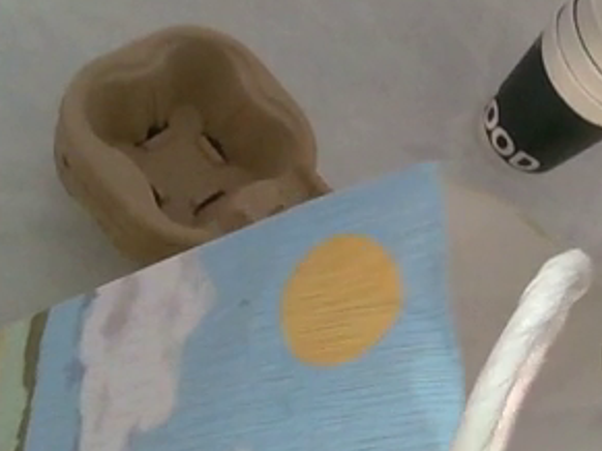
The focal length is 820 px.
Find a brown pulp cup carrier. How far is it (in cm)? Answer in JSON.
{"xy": [187, 145], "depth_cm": 42.0}
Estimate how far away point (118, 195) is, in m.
0.352
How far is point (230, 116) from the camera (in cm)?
41.4
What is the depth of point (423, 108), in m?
0.555
